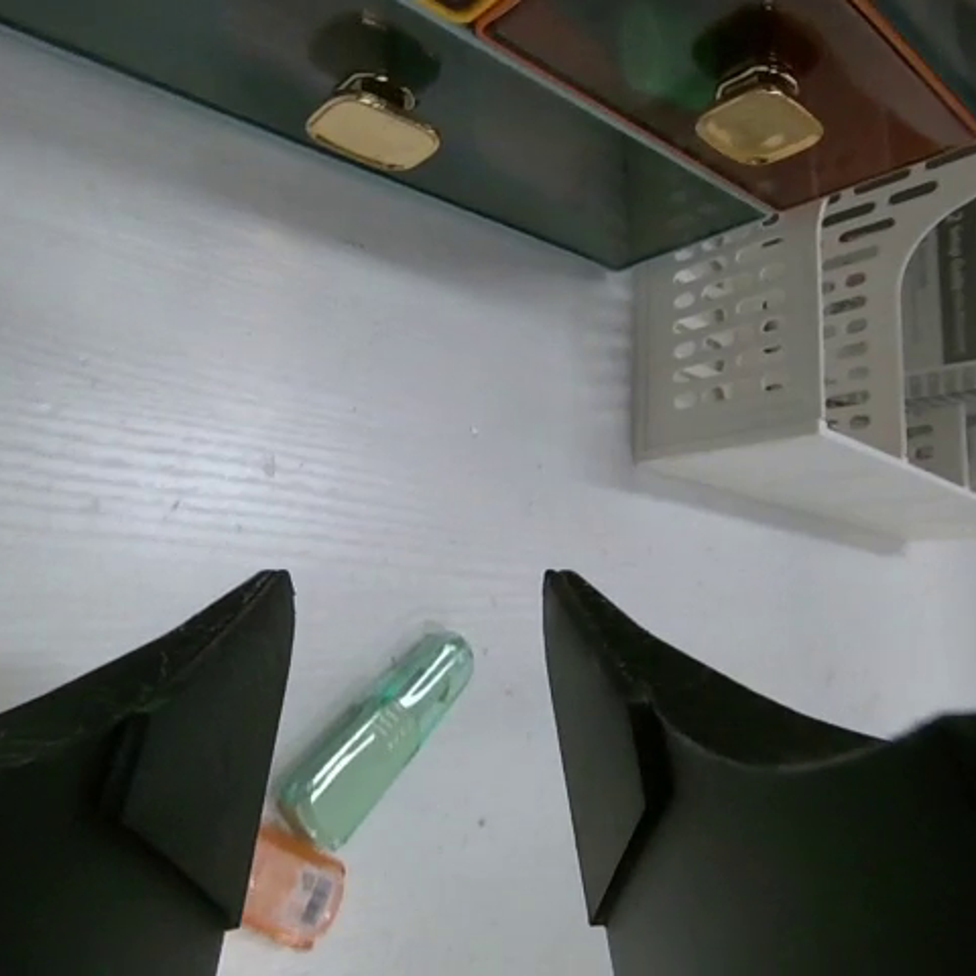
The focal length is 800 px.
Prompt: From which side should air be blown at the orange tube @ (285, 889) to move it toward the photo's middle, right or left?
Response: Left

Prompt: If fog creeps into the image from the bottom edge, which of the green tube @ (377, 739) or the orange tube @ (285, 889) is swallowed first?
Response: The orange tube

